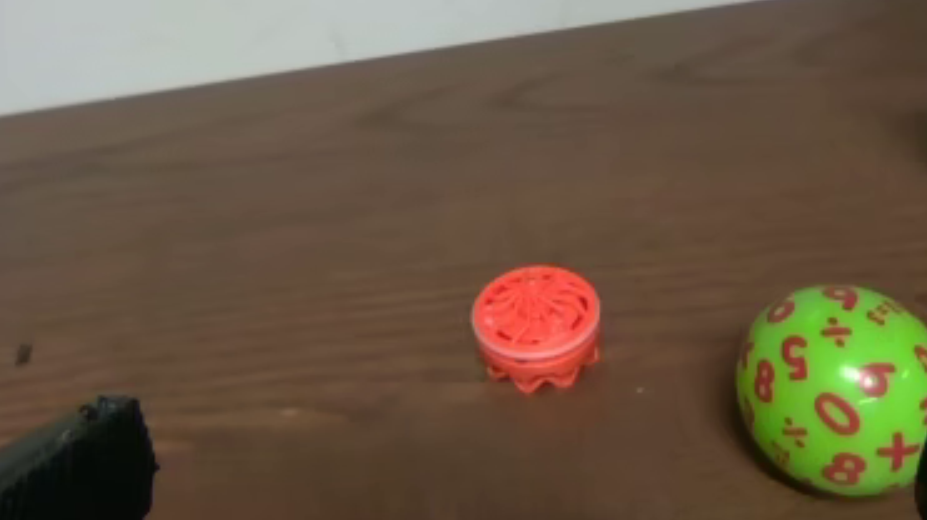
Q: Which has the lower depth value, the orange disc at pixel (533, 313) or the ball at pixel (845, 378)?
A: ball
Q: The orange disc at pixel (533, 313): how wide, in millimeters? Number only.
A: 49
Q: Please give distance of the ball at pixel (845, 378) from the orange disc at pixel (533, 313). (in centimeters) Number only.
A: 12.5
